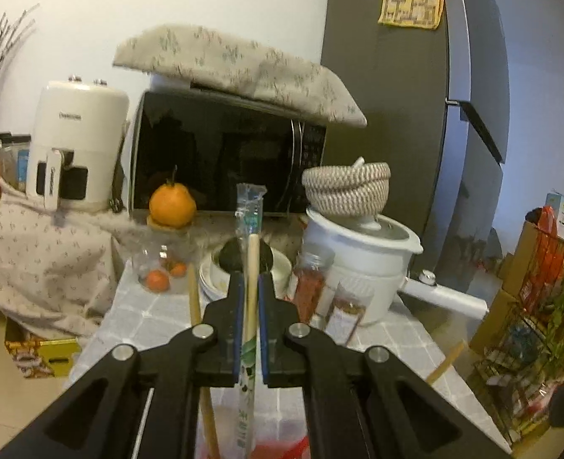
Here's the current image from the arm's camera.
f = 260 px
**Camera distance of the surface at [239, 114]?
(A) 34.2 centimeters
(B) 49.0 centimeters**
B

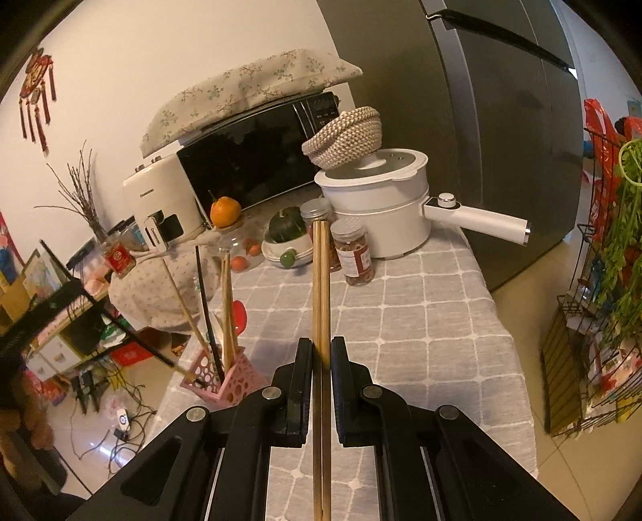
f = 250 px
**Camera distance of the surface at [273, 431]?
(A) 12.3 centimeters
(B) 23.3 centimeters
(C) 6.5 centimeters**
C

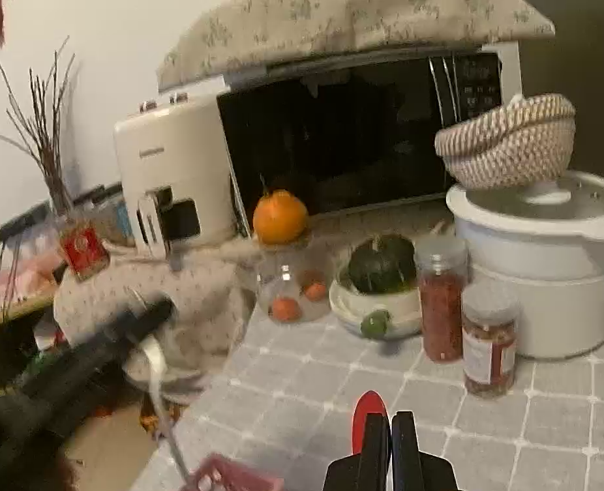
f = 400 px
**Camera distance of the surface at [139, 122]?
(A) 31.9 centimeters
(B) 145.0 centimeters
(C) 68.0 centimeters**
C

